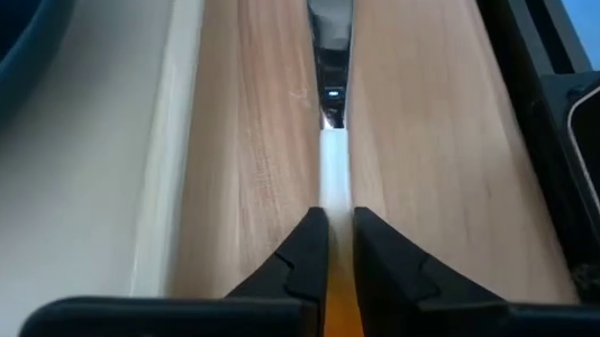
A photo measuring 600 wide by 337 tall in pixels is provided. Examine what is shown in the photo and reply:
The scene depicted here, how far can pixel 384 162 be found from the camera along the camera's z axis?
0.382 ft

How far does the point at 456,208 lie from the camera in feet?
0.362

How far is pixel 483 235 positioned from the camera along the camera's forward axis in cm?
10.7

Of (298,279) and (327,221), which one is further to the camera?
(327,221)

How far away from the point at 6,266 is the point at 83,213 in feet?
0.082

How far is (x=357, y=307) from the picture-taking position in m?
0.099

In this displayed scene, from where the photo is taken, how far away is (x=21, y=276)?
99 millimetres

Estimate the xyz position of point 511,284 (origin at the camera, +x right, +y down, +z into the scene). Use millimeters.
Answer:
(60, 33, 104)

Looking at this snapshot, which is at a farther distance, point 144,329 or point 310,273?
point 310,273

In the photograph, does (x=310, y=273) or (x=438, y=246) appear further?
(x=438, y=246)

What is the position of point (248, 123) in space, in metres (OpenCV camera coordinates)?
(-0.016, -0.015, 0.116)

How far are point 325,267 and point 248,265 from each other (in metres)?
0.037

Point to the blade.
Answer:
[330, 24]

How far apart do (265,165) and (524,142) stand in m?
0.083

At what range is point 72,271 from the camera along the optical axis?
9.9 cm

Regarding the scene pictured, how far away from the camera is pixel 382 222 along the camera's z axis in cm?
9.2

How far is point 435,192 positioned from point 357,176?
2.4 cm

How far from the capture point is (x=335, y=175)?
0.110 m
